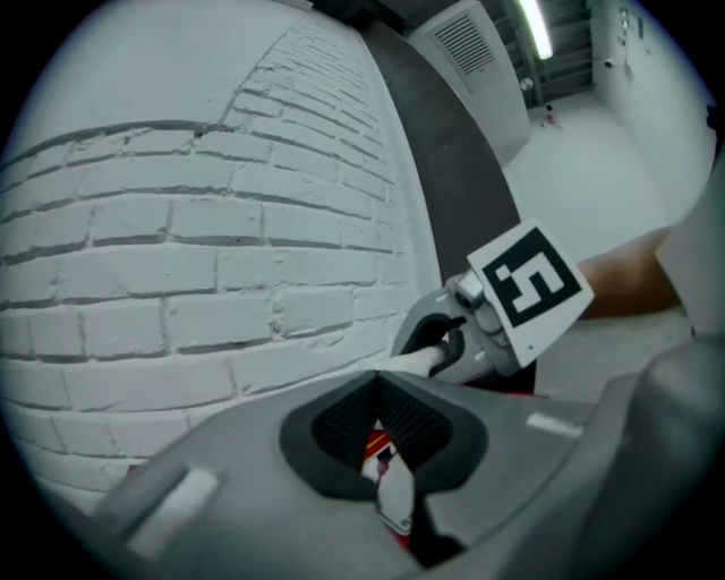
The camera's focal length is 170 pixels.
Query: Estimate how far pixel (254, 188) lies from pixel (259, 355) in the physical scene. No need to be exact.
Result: ~22 cm
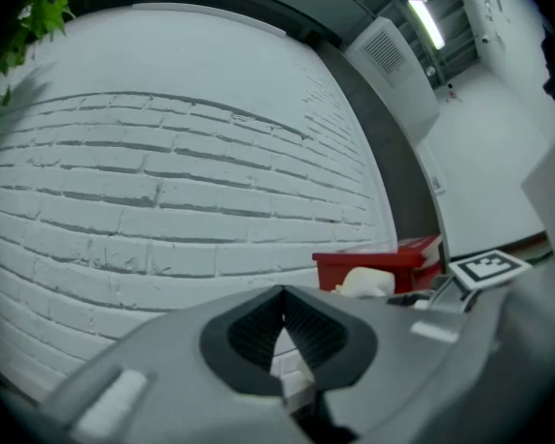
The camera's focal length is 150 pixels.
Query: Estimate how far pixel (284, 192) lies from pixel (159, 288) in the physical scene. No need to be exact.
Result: ~34 cm
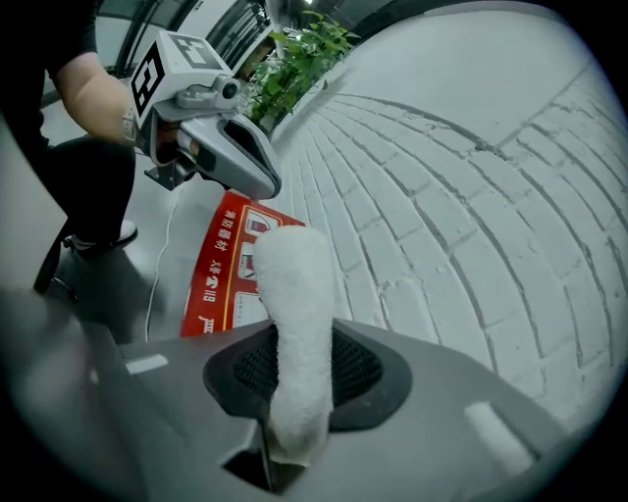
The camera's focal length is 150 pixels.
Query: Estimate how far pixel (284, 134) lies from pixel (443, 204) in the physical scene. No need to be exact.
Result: ~176 cm
